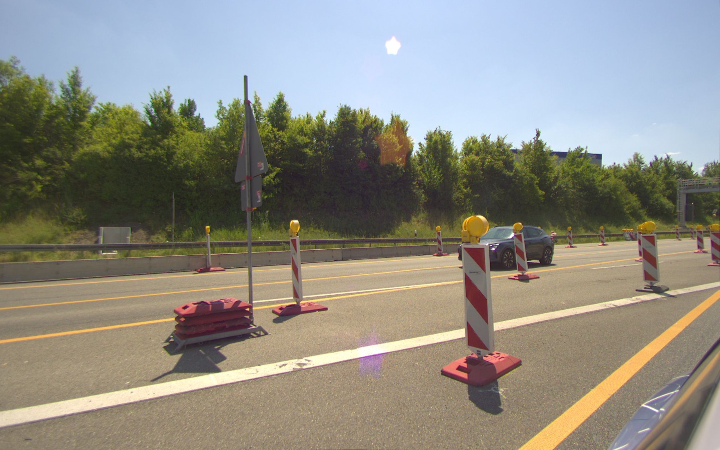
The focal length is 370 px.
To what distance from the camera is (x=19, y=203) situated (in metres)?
22.6

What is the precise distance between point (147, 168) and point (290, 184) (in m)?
10.9

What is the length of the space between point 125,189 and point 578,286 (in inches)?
1003

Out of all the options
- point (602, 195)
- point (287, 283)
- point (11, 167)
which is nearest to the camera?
point (287, 283)

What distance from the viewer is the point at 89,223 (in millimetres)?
22237

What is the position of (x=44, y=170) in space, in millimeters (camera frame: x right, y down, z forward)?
(-19863, -3112, 23763)

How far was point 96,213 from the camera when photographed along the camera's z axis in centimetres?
2310

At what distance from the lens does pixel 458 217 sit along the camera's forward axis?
36184mm

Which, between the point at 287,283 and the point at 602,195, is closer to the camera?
the point at 287,283

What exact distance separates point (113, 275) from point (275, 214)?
16.5 meters

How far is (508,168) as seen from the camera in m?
41.5

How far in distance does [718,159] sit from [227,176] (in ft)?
333

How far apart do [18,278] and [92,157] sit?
1662cm

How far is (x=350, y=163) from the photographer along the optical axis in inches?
1216

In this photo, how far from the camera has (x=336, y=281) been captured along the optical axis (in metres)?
9.70

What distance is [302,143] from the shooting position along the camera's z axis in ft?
104

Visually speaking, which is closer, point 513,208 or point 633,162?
point 513,208

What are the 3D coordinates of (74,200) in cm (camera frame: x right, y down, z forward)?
(-1788, -125, 2370)

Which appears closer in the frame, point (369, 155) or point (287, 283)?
point (287, 283)

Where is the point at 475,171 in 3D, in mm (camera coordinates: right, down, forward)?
(13158, -5111, 40637)

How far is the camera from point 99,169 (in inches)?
950

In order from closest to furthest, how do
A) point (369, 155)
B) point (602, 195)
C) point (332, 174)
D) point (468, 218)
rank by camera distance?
point (332, 174)
point (369, 155)
point (468, 218)
point (602, 195)

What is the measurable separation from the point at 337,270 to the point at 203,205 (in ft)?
56.1
